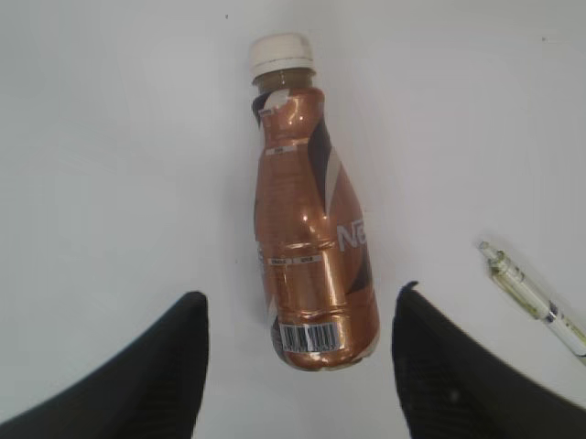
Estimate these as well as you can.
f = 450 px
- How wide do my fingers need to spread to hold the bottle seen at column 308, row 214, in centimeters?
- Roughly 5.0 centimeters.
